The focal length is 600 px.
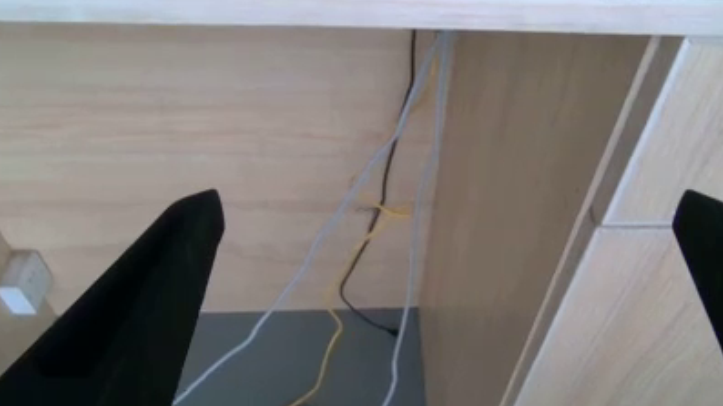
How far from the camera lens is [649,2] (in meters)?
0.252

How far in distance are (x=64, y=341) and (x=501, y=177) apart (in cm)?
50.3

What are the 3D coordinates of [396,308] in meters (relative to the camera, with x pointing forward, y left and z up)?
(1.214, -0.072, -0.220)

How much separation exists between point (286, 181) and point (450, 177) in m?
0.287

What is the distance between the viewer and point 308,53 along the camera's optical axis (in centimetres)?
81.1

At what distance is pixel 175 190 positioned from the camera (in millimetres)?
993

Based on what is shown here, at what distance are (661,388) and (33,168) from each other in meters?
0.923

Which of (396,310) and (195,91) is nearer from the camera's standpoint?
(195,91)

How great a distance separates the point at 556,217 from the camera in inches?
16.18

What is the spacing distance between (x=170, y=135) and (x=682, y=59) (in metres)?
0.773

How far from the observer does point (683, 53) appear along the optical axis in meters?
0.271

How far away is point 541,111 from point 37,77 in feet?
2.315

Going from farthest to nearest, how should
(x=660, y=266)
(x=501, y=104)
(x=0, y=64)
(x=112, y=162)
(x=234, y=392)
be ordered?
(x=234, y=392), (x=112, y=162), (x=0, y=64), (x=501, y=104), (x=660, y=266)

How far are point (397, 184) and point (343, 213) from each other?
0.377 feet

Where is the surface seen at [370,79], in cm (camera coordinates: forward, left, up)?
(83.7, -1.4, 16.9)

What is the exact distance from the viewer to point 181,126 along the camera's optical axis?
0.902 meters

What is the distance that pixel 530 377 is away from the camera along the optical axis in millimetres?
479

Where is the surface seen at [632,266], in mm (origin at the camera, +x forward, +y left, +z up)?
(382, -181, -43)

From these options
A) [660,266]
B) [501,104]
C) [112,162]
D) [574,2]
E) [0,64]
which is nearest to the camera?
[574,2]

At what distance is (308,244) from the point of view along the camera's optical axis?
3.552ft

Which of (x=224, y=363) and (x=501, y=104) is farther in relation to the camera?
(x=224, y=363)

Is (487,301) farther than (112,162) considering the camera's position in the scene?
No

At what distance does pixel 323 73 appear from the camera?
2.731 ft
